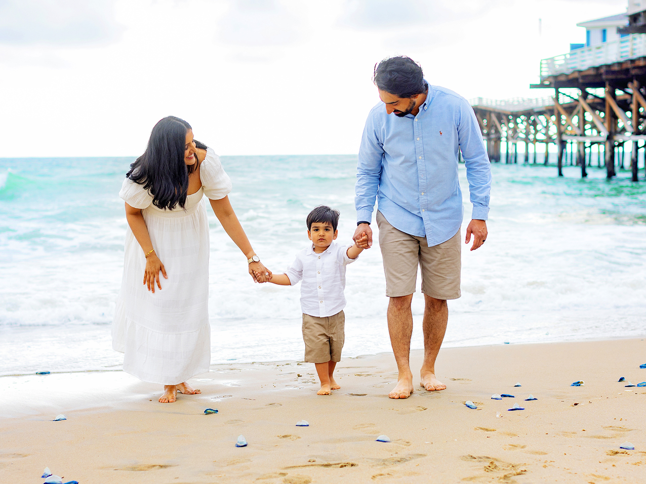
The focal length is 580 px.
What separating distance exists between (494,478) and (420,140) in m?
1.79

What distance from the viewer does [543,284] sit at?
23.7ft

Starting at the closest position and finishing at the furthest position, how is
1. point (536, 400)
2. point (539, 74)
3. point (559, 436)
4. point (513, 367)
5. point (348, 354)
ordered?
point (559, 436), point (536, 400), point (513, 367), point (348, 354), point (539, 74)

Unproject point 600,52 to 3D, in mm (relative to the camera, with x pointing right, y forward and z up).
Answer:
(10147, 21356, 6931)

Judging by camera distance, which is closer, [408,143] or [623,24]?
[408,143]

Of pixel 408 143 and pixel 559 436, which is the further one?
pixel 408 143

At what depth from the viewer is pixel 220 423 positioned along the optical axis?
2.81 meters

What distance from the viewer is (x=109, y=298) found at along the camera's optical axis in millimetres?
6973

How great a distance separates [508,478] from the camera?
1.95 meters

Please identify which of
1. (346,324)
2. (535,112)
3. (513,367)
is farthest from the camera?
(535,112)

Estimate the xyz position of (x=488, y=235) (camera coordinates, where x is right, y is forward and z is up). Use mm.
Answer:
(3501, 12282, 128)

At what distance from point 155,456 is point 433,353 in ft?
5.64

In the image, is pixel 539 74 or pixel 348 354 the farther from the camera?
pixel 539 74

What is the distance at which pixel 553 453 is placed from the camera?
2.17m

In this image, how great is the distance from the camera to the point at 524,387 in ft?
11.0

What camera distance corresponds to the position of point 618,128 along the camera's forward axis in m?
33.5

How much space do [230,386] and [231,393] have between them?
0.71ft

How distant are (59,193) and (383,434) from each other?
21793mm

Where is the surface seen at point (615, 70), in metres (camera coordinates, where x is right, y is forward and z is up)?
(10.15, 20.26, 5.98)

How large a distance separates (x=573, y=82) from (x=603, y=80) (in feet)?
4.81

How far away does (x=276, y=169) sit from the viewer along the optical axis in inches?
1590

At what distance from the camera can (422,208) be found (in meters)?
3.17

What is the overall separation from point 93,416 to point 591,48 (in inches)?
927
